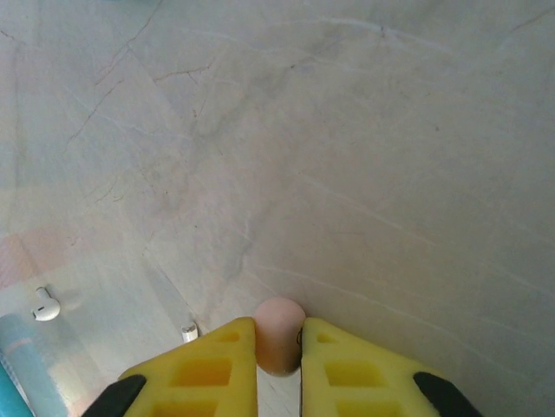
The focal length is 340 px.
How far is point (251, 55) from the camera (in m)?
0.083
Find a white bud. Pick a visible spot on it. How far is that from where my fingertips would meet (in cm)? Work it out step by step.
Where the fingertips would meet: pixel (278, 338), depth: about 9.3 cm
White bud: pixel (45, 304), depth: about 23.9 cm
Ahead = object depth - fingertip depth = 23.9 - 9.3 = 14.6 cm
Right of the fingertips: about -16.3 cm
Down from the fingertips: about 3.2 cm
Distance = sqrt(ahead^2 + right^2 + down^2) = sqrt(14.6^2 + (-16.3)^2 + 3.2^2) = 22.1 cm
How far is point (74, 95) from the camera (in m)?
0.147
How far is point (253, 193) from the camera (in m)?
0.095
